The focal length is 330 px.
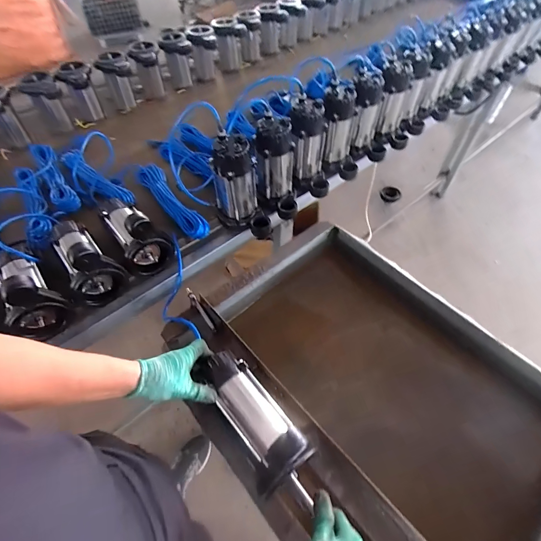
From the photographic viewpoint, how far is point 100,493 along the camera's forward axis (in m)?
0.343

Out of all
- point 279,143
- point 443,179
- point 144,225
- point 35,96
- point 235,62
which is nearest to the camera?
point 144,225

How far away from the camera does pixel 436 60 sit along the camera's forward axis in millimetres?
1088

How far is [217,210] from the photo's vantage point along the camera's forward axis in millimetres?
933

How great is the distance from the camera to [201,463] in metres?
1.239

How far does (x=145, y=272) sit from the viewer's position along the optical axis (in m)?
0.817

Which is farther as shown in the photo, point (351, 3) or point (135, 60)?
point (351, 3)

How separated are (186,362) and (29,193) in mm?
836

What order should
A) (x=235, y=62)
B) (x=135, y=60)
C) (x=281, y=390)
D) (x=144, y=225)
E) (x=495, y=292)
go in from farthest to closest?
(x=495, y=292) → (x=235, y=62) → (x=135, y=60) → (x=144, y=225) → (x=281, y=390)

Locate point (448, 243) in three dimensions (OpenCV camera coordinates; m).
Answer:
(1.117, -0.168, 2.048)

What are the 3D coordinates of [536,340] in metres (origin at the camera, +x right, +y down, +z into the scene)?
(1.410, 0.371, 1.729)

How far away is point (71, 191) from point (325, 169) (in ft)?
2.579

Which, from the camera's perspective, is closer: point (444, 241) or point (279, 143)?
point (279, 143)

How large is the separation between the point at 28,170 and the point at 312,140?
91.7 cm

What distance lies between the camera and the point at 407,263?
1.917 metres

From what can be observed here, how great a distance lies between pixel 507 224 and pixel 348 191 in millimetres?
1264

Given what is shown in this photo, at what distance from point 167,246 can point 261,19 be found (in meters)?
1.303

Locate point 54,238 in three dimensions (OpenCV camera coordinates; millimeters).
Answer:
(-540, -81, 815)

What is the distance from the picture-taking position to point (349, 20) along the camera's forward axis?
189.0 cm

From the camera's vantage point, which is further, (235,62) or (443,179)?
(443,179)

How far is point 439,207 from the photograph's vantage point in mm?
2148

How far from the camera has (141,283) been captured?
0.808 metres

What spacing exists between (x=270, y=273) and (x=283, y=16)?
1.435m
